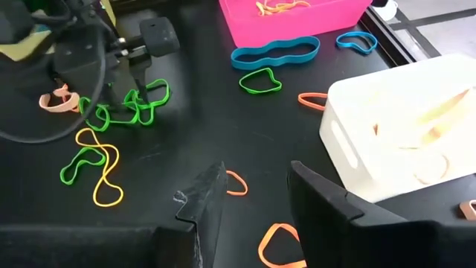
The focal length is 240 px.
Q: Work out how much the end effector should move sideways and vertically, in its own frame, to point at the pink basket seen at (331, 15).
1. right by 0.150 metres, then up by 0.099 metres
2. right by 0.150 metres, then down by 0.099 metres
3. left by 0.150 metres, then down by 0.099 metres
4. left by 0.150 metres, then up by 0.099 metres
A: 1.
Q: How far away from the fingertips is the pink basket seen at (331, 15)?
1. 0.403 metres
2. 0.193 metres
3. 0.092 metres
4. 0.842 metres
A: 1.
